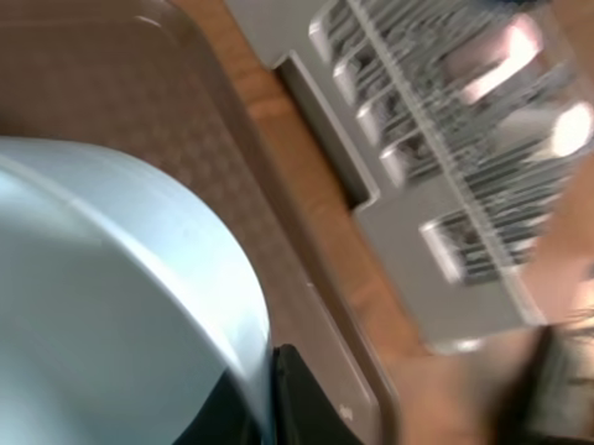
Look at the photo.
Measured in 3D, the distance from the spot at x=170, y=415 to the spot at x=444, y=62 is 56.4 cm.
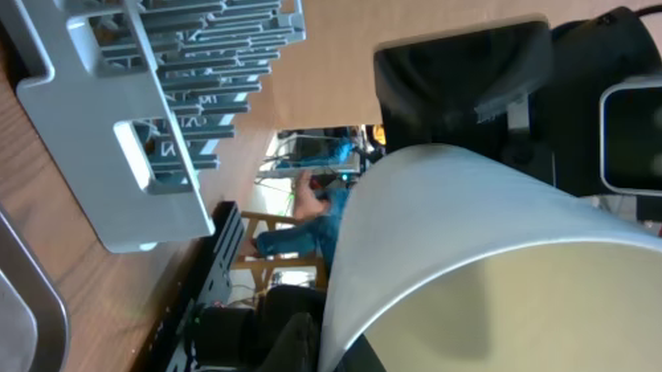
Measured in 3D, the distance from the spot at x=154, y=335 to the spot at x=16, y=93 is 26.4 cm.
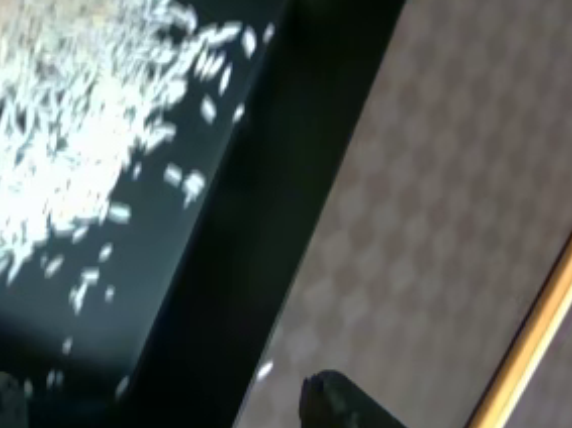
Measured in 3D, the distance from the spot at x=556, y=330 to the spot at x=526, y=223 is 6.3 cm.
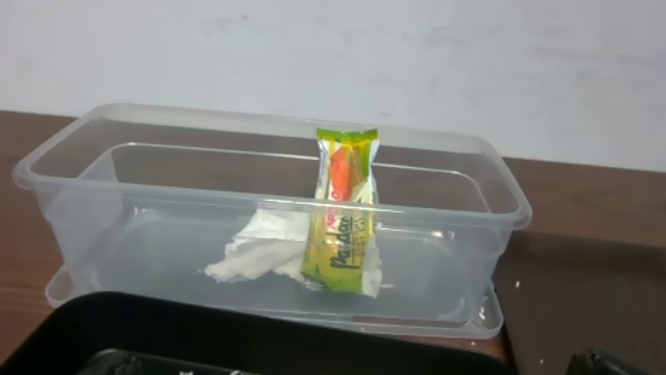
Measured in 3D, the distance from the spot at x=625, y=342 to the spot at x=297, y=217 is 26.1 cm.
